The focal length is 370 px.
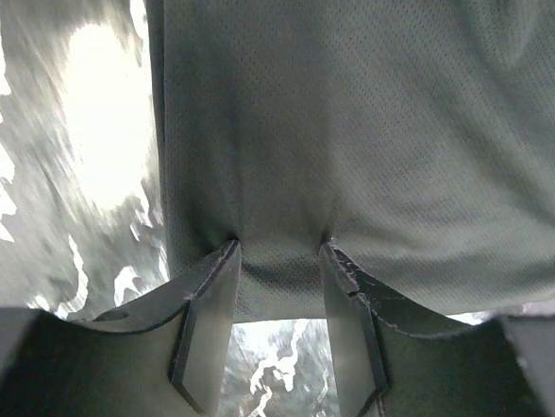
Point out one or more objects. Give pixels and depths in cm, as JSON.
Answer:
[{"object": "black t-shirt", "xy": [356, 117], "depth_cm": 13.1}]

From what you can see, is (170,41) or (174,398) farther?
(170,41)

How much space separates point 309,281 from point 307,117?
0.238 ft

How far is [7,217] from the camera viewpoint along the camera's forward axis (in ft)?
0.419

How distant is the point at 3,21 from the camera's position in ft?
0.324

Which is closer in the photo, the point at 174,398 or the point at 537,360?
the point at 537,360

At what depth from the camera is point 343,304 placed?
0.351 ft

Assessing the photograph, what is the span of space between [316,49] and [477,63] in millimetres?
58

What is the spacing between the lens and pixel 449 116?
13.5 centimetres

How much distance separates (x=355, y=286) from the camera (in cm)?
10.0

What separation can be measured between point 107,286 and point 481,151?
0.525ft

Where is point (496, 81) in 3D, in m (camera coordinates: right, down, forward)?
(0.079, -0.046, 0.130)

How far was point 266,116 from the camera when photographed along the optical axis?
12.6 centimetres

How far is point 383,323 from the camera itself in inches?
2.84

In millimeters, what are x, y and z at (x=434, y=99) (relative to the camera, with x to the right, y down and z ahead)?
(57, -39, 131)

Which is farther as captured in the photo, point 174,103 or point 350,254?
point 350,254

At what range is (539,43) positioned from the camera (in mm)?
125
